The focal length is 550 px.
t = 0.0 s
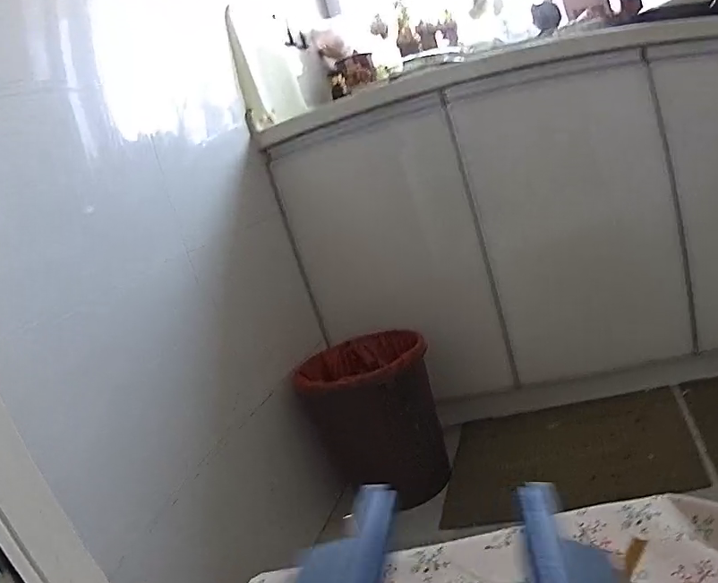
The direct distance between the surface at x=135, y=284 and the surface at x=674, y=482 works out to 0.919 m.
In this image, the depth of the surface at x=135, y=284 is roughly 0.754 m.
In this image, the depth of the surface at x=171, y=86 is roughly 0.902 m.
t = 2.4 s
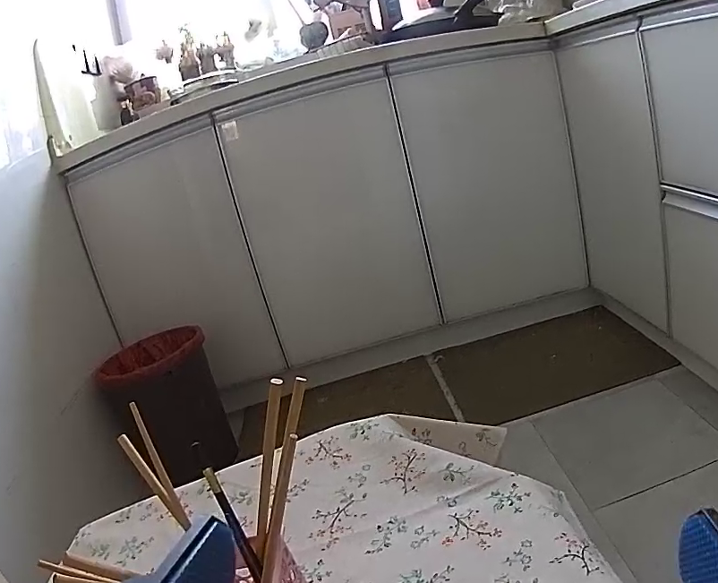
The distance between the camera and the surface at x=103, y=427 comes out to 1.096 m.
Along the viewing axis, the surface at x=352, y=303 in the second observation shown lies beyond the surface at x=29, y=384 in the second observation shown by 0.457 m.
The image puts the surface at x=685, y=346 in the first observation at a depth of 1.013 m.
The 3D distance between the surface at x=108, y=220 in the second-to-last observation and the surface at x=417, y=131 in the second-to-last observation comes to 0.607 m.
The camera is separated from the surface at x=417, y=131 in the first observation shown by 1.057 m.
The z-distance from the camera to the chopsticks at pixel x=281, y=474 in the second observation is 0.371 m.
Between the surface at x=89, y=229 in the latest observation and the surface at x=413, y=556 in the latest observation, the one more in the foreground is the surface at x=413, y=556 in the latest observation.
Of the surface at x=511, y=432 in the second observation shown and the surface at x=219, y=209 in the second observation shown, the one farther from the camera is the surface at x=219, y=209 in the second observation shown.
